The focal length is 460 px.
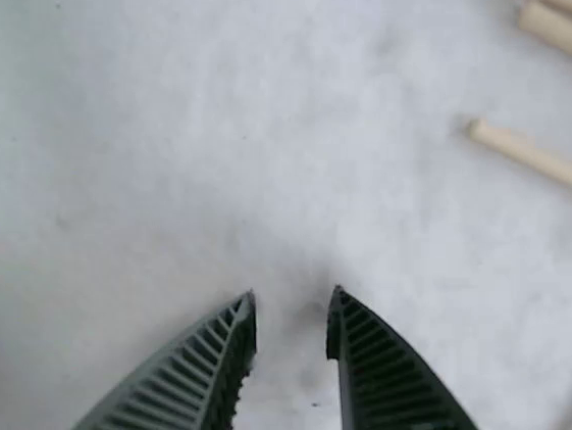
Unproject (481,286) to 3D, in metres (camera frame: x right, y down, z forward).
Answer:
(0.052, 0.019, 0.122)

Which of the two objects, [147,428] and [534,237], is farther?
[534,237]

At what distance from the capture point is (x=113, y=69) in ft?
0.435

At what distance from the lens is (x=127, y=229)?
13.5 cm

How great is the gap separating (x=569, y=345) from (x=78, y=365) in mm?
139

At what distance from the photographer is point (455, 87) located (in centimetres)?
12.0

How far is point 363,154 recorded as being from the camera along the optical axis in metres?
0.125

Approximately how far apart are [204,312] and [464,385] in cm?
7.5

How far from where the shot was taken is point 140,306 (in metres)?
0.136

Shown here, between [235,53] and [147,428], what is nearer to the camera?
[147,428]

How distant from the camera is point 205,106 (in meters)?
0.130

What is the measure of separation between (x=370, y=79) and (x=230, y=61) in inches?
1.51

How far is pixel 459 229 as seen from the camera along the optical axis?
0.401 ft

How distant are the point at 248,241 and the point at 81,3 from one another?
0.271ft

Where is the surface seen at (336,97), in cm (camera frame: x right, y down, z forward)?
(1.4, -3.1, 12.5)

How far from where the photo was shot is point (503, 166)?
120 mm

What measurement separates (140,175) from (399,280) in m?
0.079

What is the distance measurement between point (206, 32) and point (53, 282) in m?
0.086

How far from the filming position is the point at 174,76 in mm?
130

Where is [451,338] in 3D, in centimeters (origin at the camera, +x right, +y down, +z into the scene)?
(4.5, 3.3, 12.4)

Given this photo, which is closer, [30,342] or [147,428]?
[147,428]
